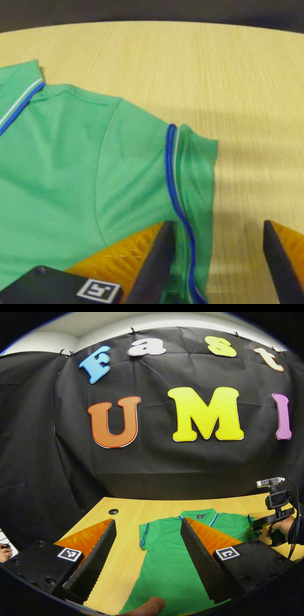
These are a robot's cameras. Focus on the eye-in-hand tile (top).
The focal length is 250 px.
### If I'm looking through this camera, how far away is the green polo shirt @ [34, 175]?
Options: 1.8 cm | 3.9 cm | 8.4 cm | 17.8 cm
17.8 cm

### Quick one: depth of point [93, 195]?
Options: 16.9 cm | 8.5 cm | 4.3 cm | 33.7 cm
16.9 cm

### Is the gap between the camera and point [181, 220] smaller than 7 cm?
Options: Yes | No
No

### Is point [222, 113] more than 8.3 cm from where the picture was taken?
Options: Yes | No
Yes

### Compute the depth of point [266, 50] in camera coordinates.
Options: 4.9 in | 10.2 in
10.2 in

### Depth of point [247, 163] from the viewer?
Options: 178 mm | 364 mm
178 mm

